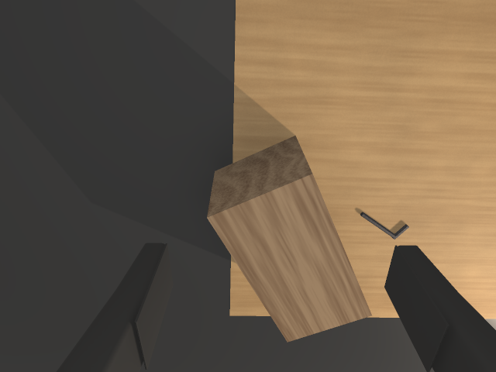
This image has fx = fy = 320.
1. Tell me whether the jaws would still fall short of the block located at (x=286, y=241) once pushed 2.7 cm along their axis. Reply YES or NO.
YES.
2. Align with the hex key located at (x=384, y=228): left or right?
Right.
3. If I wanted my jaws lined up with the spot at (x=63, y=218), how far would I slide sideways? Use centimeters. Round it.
Left by 15 cm.
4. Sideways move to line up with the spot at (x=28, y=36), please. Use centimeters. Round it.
Left by 13 cm.
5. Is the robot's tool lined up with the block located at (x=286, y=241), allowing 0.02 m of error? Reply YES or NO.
NO.
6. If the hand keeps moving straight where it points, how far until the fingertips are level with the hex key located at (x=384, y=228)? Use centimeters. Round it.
11 cm.
